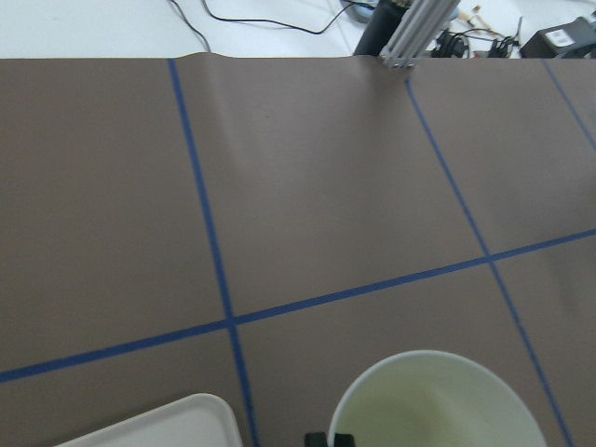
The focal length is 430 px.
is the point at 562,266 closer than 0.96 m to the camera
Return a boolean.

True

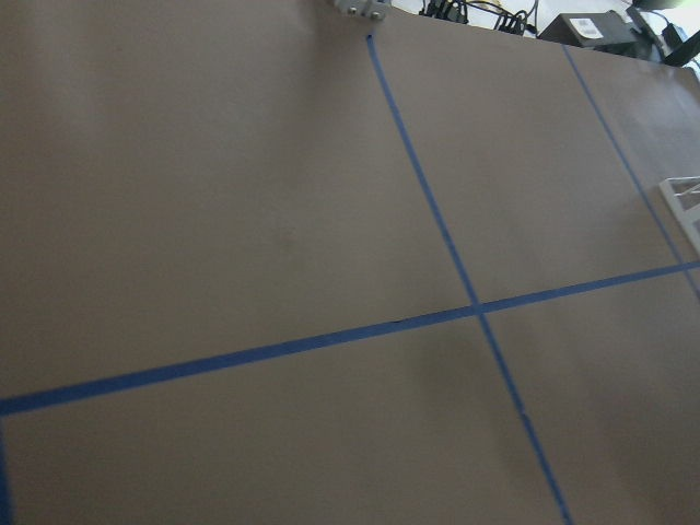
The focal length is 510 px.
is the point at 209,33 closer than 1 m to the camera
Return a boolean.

True

